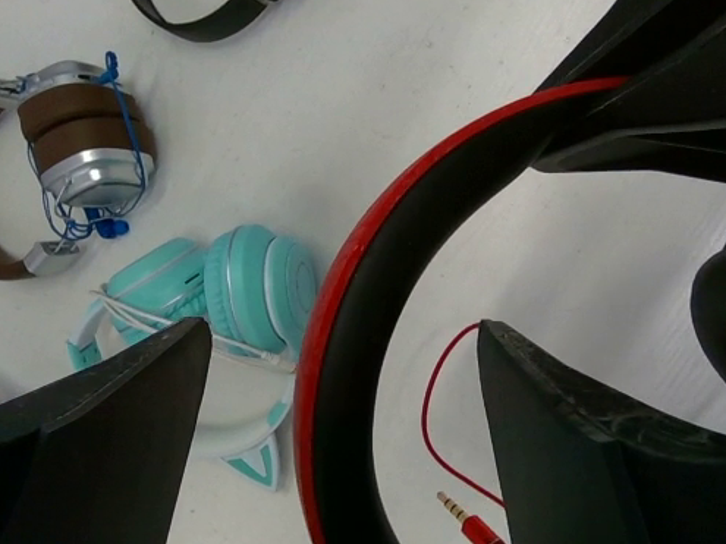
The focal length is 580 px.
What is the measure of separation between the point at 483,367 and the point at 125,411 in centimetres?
8.3

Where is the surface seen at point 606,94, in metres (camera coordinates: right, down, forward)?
(0.053, -0.038, 0.124)

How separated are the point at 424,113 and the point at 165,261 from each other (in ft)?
0.64

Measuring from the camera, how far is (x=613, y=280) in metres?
0.35

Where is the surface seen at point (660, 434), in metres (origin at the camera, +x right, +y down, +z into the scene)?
(0.038, 0.021, 0.073)

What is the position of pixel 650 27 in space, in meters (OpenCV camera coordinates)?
(0.057, -0.048, 0.112)

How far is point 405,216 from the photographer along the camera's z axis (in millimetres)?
115

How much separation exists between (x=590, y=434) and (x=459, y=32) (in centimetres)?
34.1

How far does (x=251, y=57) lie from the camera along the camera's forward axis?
0.41 metres

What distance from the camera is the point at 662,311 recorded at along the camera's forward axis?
344 mm

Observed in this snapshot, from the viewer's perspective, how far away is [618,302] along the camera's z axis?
0.35 meters

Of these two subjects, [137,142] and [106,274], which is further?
[106,274]

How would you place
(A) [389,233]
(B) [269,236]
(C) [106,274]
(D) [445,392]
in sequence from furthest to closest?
(C) [106,274], (D) [445,392], (B) [269,236], (A) [389,233]

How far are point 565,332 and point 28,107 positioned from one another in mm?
391

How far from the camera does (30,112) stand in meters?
0.39

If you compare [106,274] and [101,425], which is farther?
[106,274]

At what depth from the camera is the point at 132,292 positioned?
14.60 inches

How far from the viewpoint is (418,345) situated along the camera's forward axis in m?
0.39

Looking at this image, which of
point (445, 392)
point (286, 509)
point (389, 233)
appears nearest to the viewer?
point (389, 233)

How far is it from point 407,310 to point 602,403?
1.002 feet

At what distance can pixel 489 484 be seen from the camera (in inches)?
15.24

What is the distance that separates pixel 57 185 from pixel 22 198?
4.95 inches

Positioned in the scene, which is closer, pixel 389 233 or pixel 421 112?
pixel 389 233
